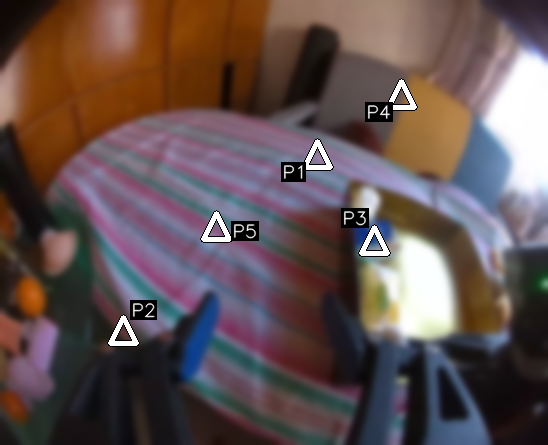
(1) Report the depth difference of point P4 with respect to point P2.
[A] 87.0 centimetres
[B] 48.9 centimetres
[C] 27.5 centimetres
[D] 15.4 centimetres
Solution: [B] 48.9 centimetres
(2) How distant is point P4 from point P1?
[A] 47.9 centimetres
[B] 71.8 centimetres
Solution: [B] 71.8 centimetres
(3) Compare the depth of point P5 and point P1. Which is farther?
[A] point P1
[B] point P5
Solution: [A] point P1
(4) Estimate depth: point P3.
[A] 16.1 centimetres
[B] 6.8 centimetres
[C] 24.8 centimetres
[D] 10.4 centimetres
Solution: [C] 24.8 centimetres
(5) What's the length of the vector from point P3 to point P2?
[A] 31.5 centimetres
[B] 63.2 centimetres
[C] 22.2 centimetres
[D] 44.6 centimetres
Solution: [A] 31.5 centimetres
